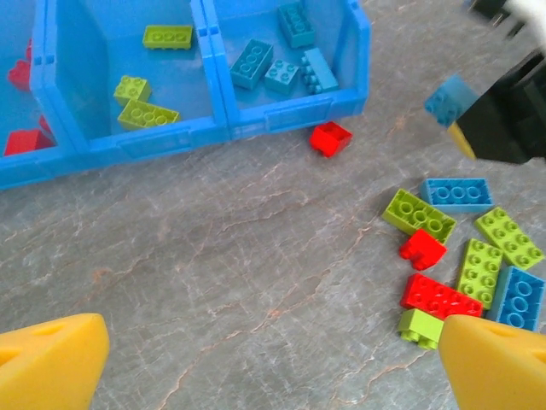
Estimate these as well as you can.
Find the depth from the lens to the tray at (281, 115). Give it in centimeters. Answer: 35.5 cm
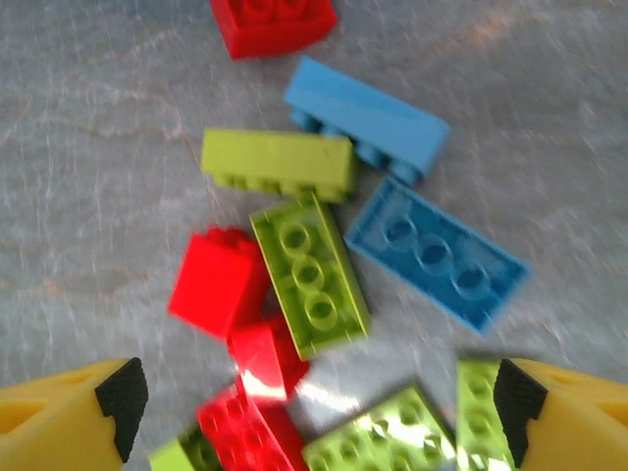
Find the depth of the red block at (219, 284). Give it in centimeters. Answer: 16.4 cm
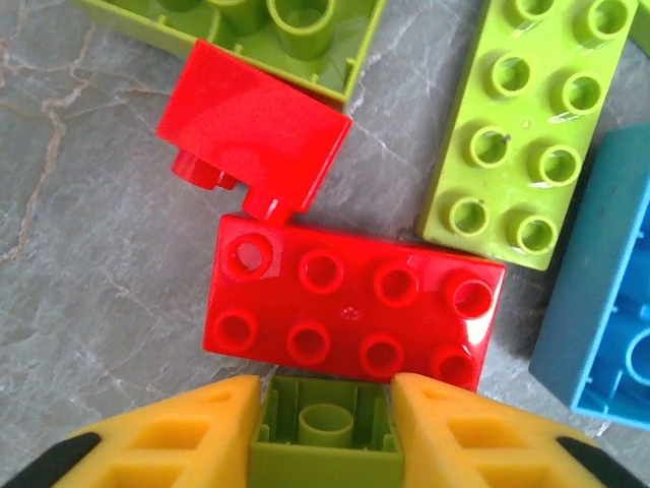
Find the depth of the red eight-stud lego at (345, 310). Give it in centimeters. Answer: 8.9 cm
